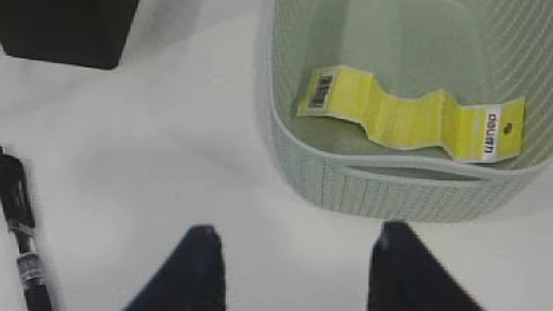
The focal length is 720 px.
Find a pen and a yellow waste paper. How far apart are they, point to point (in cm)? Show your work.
Pen: pixel (9, 169), depth ≈ 41.6 cm
Yellow waste paper: pixel (475, 132), depth ≈ 43.8 cm
Offset across the image ≈ 27.5 cm
Depth offset = 43.8 - 41.6 = 2.2 cm
Distance = √(offset across the image² + depth offset²) = √(27.5² + 2.2²) = 27.6 cm
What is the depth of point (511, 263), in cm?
40.3
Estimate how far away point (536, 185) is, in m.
0.431
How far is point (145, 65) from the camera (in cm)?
47.1
